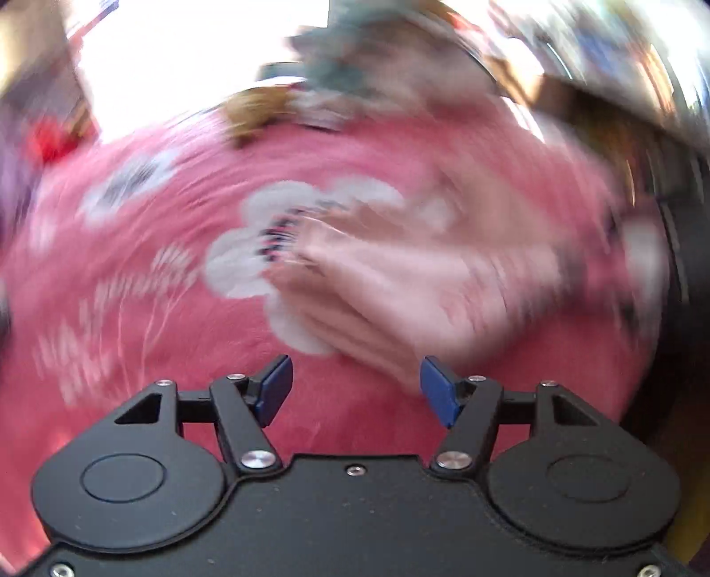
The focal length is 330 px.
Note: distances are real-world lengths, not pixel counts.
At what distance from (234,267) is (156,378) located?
0.121m

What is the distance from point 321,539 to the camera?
0.128 feet

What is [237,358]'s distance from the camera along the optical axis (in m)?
0.214

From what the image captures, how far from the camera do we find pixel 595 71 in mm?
873

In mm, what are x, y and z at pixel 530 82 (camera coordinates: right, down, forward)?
(671, -790, 970)

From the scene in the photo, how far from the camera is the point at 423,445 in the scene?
0.566 feet

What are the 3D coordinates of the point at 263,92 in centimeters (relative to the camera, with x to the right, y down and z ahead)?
(-18.3, -38.0, 55.2)

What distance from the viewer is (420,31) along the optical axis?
1.690 ft

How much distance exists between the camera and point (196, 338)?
22.4cm

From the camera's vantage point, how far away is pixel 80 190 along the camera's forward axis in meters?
0.446

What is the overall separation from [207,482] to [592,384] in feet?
0.818

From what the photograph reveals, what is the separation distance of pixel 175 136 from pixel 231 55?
8.073 ft

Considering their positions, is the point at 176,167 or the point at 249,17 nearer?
the point at 176,167

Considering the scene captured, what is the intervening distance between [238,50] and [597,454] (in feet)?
10.533

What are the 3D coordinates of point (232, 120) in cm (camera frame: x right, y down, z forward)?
(-21.1, -28.2, 48.4)

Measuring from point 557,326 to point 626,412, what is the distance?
0.093m

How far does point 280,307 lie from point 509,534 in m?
0.227

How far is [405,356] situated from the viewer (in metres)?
0.189

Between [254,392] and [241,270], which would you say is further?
[241,270]

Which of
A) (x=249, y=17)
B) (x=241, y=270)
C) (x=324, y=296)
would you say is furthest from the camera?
(x=249, y=17)

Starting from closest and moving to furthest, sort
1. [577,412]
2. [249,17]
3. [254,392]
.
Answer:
[577,412], [254,392], [249,17]

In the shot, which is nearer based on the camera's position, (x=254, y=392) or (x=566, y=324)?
(x=254, y=392)

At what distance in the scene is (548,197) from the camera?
365 millimetres
